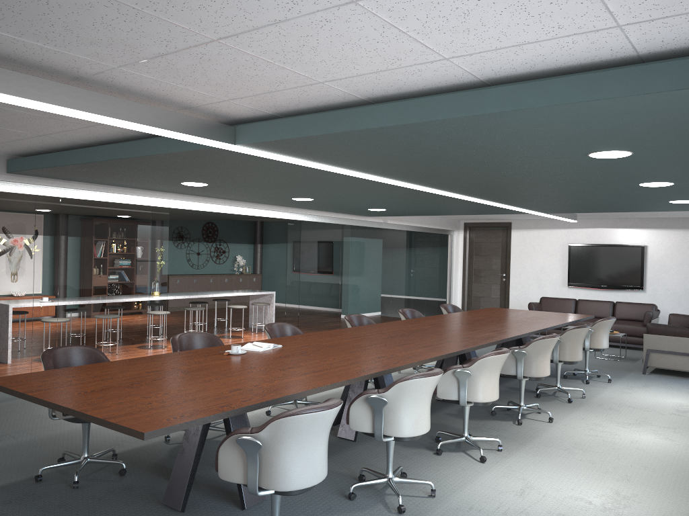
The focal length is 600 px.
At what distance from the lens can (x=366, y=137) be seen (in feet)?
10.5

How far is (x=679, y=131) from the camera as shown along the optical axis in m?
2.84

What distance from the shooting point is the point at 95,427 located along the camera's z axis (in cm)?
464

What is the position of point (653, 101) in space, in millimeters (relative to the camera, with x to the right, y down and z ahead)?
(1205, -611, 2332)

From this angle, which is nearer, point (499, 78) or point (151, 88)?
point (499, 78)

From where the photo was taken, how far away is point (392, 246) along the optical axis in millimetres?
10682

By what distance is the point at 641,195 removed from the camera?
5.57m

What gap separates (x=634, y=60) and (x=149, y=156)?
2999 mm

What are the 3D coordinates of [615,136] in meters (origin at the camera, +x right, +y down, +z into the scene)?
(1.36, -0.61, 2.99)

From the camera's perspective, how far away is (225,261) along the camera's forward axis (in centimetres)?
1524

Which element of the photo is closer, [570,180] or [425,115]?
[425,115]

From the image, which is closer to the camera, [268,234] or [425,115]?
[425,115]

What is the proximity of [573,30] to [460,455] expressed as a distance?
121 inches

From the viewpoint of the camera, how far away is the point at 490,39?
7.07ft

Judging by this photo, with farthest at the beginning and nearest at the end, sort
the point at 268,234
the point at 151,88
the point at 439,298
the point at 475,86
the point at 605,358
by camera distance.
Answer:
the point at 268,234 > the point at 439,298 > the point at 605,358 > the point at 151,88 > the point at 475,86

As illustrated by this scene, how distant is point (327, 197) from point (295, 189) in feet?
2.45

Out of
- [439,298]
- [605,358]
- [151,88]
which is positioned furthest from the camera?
[439,298]

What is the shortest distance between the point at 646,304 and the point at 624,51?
873 centimetres

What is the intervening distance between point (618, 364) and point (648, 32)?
23.1ft

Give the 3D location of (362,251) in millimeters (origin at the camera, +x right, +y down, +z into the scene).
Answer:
(296, -106, 9917)

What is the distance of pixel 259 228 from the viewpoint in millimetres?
15914

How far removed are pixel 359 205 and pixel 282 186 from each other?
7.10 feet

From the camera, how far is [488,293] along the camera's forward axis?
1234 centimetres
